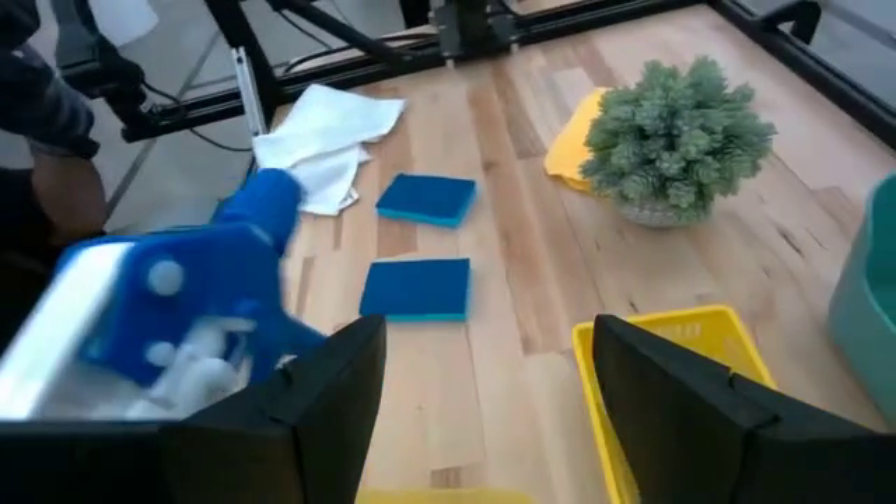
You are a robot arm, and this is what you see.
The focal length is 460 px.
If the camera rolled a full turn around its lens axis, which side of the image would the teal bin near 863,301 be on, right or left? -> right
If a marble started at the teal bin near 863,301 and rolled straight toward the right edge of the photo, would it cross the photo's centre line? -> no
To separate the blue sponge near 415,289 from the gripper, is it good advice to move the blue sponge toward the camera image's right? -> no
